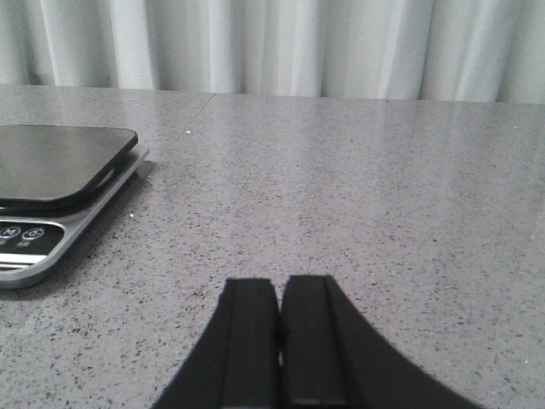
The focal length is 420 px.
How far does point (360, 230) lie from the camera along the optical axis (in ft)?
1.03

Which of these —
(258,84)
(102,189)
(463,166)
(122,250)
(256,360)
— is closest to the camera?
(256,360)

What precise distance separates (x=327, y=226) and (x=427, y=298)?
0.09 metres

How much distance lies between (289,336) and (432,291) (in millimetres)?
195

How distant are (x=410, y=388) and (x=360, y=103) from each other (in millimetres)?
622

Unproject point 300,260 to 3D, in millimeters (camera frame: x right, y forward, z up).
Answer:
(20, 278, -44)

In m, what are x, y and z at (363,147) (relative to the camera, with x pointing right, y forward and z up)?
(0.106, 0.475, 0.053)

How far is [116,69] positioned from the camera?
2.352 ft

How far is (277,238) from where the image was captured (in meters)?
0.30

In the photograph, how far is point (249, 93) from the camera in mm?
712

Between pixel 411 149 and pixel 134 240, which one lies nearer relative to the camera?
pixel 134 240

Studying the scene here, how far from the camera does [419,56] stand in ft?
2.18

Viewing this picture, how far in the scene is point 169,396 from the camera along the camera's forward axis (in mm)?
66

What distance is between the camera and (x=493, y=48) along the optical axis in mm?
648

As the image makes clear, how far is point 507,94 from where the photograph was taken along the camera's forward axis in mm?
691

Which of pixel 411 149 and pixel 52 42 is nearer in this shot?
pixel 411 149

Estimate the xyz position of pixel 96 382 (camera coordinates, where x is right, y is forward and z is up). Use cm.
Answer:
(-7.9, 19.2, -8.5)

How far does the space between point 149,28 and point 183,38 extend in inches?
2.18

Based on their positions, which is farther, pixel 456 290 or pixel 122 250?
pixel 122 250

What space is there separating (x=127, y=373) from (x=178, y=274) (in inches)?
2.91

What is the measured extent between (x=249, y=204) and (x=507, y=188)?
23.8 centimetres

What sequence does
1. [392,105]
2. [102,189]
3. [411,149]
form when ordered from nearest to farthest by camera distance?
1. [102,189]
2. [411,149]
3. [392,105]

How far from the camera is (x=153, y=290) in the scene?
9.79 inches
